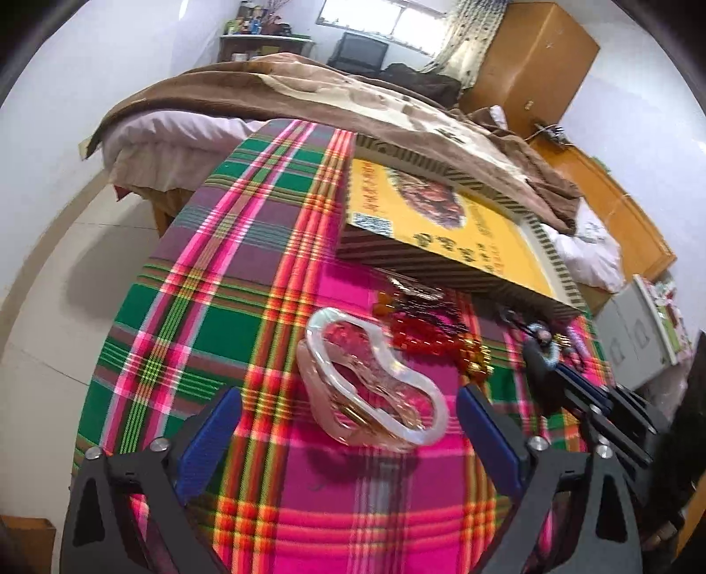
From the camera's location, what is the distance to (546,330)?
0.241 meters

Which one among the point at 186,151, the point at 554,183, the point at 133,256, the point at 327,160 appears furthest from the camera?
the point at 554,183

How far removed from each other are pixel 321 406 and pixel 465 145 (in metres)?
1.116

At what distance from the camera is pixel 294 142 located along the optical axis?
1.071 ft

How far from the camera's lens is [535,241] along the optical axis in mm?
366

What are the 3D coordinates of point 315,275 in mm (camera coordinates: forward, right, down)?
(199, -26, -25)

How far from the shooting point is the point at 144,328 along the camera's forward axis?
134 mm

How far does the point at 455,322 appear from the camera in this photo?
0.702ft

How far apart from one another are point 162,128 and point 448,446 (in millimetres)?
637

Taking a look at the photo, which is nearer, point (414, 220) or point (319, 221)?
point (319, 221)

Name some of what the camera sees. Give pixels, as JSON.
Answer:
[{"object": "clear glass dish", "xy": [375, 379]}]

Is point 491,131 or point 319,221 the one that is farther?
point 491,131

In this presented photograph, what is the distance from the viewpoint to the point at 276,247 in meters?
0.204

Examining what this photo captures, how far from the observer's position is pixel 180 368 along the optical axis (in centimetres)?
13.1

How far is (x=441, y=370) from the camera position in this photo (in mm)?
185

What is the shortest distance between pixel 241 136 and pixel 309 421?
496 mm

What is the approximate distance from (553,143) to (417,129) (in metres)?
1.577

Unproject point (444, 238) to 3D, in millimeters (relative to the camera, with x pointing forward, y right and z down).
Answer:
(279, 104, -78)
